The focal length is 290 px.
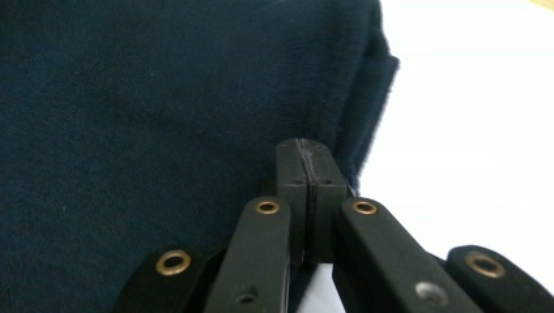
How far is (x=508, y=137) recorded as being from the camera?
0.528 feet

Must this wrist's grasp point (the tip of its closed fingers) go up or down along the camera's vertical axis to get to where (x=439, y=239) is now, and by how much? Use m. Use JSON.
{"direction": "down", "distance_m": 0.031}

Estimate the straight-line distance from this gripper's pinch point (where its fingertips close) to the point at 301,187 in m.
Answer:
0.031

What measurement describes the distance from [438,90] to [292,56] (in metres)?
0.092

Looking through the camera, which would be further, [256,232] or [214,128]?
[214,128]

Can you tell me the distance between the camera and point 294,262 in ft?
0.281

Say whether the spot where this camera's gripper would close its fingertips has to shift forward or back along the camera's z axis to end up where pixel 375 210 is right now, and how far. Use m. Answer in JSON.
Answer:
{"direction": "back", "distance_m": 0.040}

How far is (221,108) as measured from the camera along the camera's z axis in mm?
134

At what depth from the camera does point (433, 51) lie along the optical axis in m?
0.190

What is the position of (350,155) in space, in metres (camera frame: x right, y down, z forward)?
(0.032, 0.000, 0.124)

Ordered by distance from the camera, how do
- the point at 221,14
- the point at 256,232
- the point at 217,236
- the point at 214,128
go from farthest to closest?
1. the point at 221,14
2. the point at 214,128
3. the point at 217,236
4. the point at 256,232

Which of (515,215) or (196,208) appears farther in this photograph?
(515,215)

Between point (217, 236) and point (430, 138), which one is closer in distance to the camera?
point (217, 236)

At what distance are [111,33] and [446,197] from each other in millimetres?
195

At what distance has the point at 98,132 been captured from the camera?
0.125 meters

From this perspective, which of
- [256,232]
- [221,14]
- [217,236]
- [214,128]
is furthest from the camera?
[221,14]

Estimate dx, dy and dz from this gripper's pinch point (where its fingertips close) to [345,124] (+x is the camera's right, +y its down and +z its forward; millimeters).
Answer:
(24, -22, 24)

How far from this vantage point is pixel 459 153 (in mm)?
151

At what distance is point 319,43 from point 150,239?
5.22 inches

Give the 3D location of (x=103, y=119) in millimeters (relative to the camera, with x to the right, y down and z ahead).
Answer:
(-73, -16, 120)

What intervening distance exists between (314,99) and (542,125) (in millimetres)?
143

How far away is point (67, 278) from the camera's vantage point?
0.103 metres

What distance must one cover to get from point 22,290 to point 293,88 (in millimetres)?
137

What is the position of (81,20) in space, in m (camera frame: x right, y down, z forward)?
(-0.108, -0.076, 0.157)

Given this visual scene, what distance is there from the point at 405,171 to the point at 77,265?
0.483 ft

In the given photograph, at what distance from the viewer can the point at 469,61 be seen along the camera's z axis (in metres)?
0.189

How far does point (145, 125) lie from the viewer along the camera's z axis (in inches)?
5.04
